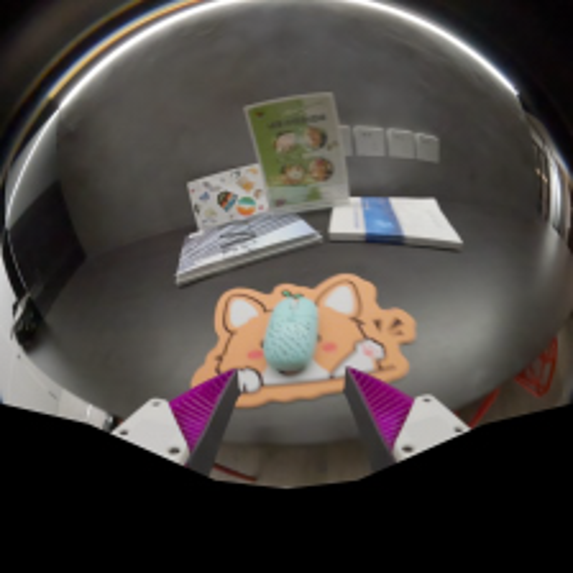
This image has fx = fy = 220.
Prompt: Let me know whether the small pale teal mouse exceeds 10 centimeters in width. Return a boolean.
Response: false

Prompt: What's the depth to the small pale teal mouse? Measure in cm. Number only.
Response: 22.6

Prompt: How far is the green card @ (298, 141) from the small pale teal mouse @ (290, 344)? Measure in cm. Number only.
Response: 46.7

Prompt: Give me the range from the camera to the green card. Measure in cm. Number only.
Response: 45.7

